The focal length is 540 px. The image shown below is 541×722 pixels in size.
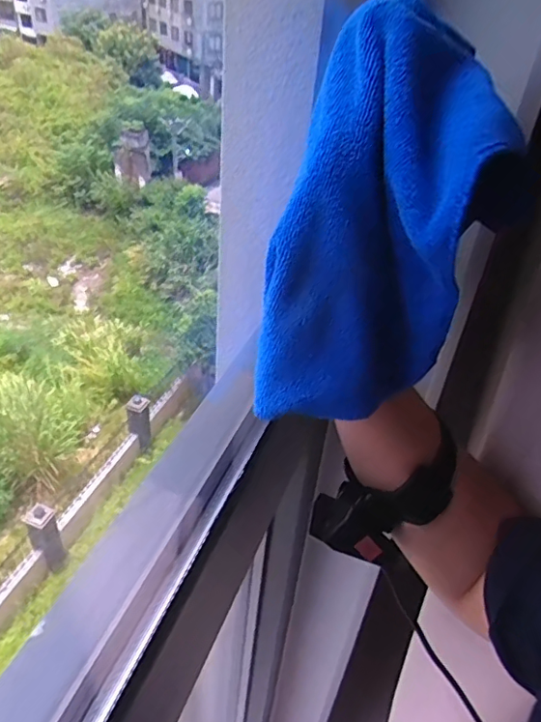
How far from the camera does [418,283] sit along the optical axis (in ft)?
0.754

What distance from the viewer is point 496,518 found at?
0.374 meters

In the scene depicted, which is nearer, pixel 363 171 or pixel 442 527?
pixel 363 171

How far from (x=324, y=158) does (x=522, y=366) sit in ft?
0.750

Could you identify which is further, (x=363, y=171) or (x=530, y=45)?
(x=530, y=45)

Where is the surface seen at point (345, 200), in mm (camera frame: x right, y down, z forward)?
(29, -62, 209)

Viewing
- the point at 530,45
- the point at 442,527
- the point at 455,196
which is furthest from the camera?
the point at 442,527

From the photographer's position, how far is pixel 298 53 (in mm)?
421

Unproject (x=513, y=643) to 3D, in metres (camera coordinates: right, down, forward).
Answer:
(0.159, 0.184, 0.354)

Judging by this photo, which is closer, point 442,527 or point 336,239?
point 336,239

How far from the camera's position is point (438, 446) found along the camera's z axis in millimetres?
352

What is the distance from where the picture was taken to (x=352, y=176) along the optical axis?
20.9cm

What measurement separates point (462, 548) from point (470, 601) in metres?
0.050

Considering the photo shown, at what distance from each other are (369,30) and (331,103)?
0.036m

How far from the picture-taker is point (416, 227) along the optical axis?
0.204 meters

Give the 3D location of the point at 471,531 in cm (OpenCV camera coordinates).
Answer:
(13.8, 11.6, 37.1)

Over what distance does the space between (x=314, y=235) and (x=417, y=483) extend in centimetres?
20.4

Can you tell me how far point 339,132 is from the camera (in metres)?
0.210

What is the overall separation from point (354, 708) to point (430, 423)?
108.8 cm

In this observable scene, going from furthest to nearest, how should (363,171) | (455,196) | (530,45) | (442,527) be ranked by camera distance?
(442,527) > (530,45) > (363,171) > (455,196)

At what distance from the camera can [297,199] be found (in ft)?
0.700

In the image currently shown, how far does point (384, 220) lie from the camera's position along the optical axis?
0.223 m

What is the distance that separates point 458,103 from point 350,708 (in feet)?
4.242
